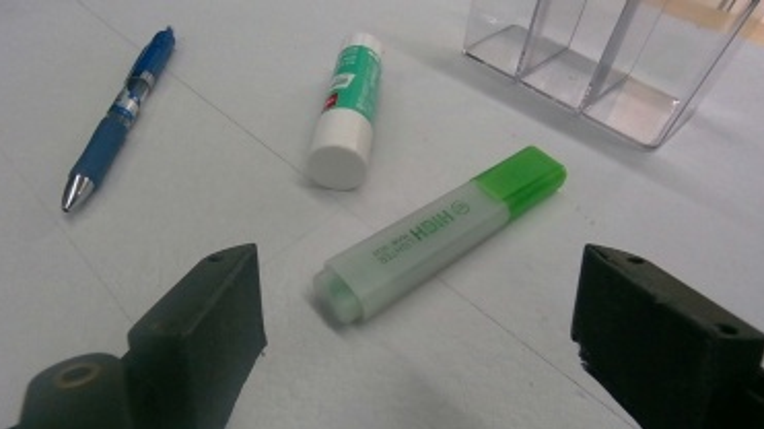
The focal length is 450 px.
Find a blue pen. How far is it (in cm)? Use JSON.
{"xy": [120, 102], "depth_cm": 22.0}
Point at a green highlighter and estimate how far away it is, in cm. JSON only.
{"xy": [441, 234], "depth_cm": 16.9}
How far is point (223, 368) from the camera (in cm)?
7.6
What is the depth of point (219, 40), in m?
0.281
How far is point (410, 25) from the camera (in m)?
0.298
